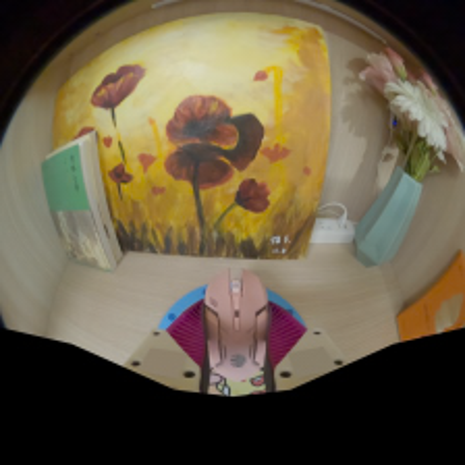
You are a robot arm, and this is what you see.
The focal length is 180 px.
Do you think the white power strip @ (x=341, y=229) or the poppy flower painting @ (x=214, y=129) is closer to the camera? The poppy flower painting is closer.
